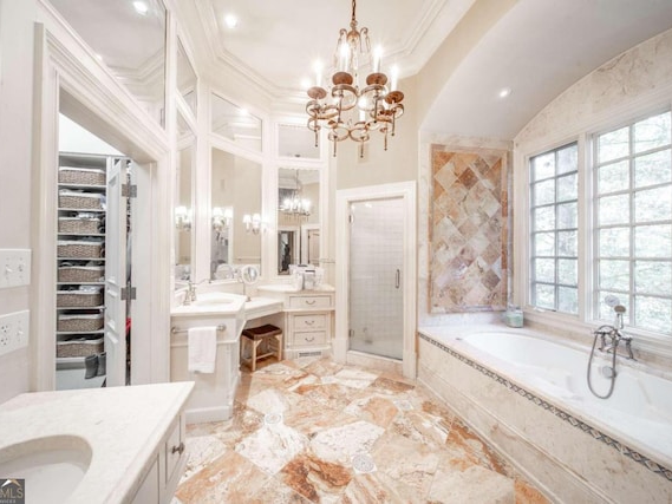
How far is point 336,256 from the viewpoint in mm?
3338

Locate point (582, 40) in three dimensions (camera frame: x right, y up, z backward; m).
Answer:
(1.78, 1.53, -2.06)

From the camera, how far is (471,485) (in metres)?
1.60

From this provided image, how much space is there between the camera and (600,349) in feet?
7.13

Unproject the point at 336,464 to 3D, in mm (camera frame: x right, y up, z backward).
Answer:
(-5, -1316, -1714)

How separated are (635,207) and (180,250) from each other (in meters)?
3.76

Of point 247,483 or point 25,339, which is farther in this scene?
point 247,483

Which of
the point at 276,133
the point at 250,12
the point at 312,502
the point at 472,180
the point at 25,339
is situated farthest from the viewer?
the point at 276,133

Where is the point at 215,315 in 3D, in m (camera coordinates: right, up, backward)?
(-0.93, -0.49, -2.09)

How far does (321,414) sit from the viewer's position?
2.23m

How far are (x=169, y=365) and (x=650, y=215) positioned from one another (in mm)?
3687

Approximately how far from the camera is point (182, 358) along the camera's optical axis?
2040mm

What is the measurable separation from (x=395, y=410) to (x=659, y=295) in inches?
82.6

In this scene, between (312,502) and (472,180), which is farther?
(472,180)

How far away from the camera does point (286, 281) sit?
3637 mm

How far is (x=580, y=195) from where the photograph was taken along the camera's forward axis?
8.27 ft

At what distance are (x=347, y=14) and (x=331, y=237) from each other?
89.1 inches

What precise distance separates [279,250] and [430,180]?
2.00m

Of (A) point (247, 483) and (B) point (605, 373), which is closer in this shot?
(A) point (247, 483)

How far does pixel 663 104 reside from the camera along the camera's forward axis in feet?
6.48

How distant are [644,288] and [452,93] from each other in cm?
216

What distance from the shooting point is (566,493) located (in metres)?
1.47

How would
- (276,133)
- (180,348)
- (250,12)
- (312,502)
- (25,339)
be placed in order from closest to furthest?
(25,339), (312,502), (180,348), (250,12), (276,133)
